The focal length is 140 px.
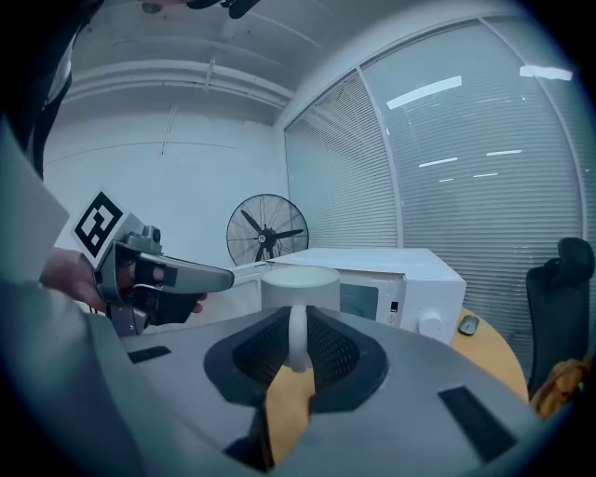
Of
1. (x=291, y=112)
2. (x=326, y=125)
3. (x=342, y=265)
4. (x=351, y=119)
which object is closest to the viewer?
(x=342, y=265)

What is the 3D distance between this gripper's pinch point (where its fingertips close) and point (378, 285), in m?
0.202

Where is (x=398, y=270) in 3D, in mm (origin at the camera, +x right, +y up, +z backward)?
(175, -58, -216)

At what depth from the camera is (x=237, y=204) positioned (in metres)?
1.428

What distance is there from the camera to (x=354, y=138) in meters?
0.846

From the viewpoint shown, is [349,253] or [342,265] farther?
[349,253]

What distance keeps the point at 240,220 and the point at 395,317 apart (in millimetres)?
1257

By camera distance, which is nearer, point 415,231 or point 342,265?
point 342,265

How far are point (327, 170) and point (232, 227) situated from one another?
97.2cm

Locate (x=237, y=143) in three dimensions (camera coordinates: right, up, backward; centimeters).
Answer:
(-73.7, 112.3, -141.5)

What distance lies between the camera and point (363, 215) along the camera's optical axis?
2.890 feet

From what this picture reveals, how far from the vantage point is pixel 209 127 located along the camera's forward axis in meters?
1.229

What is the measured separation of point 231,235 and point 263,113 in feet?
5.931

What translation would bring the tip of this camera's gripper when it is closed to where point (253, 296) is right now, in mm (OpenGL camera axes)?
(-118, -109, -256)

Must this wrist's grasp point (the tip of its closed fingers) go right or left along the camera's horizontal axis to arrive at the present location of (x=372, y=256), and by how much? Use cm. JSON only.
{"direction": "right", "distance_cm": 20.3}

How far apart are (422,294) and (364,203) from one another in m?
0.811

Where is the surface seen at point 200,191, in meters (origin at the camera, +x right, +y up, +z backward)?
(-0.997, 0.475, -1.223)

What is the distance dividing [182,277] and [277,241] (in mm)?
1170

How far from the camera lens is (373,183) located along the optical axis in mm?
798

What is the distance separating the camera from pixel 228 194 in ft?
4.524

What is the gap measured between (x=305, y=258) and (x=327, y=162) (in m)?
0.977

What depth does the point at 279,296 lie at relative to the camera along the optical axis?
11.4 cm

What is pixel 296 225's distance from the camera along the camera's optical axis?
1.171 metres

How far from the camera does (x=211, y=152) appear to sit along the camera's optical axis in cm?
126.5

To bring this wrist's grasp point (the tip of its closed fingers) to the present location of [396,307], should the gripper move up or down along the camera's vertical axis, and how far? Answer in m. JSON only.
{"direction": "down", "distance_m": 0.075}

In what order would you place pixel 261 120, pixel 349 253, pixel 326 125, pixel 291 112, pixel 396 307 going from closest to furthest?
pixel 396 307, pixel 349 253, pixel 326 125, pixel 291 112, pixel 261 120

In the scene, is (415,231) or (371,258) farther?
(415,231)
